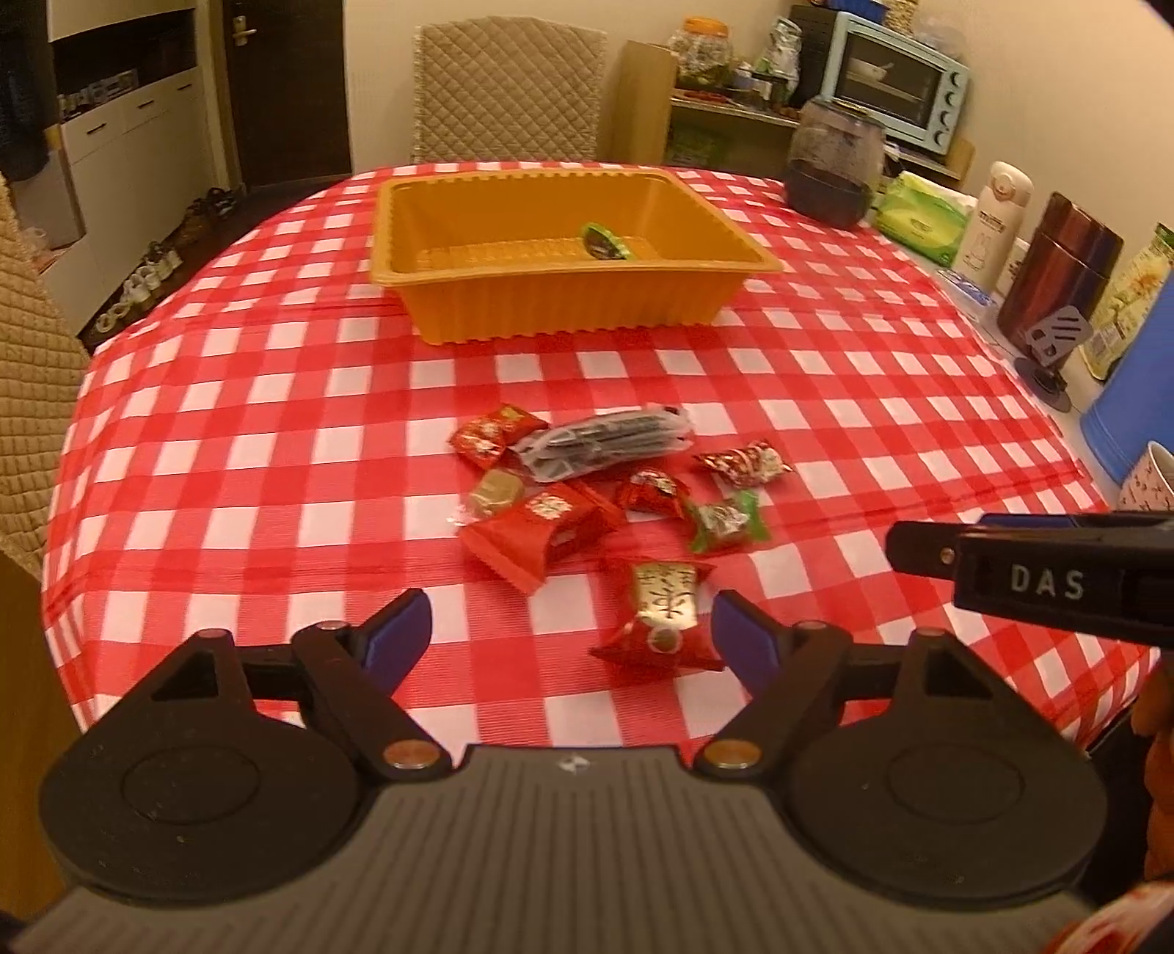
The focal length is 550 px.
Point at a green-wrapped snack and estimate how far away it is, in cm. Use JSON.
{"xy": [601, 243], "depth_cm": 41.9}
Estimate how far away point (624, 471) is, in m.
0.290
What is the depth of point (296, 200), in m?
2.447
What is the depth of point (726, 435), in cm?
32.2
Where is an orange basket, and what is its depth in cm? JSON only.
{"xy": [499, 243], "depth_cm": 46.9}
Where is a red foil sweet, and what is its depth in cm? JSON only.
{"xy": [483, 439], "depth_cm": 28.7}
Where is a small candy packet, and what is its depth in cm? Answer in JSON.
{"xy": [662, 630], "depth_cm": 20.2}
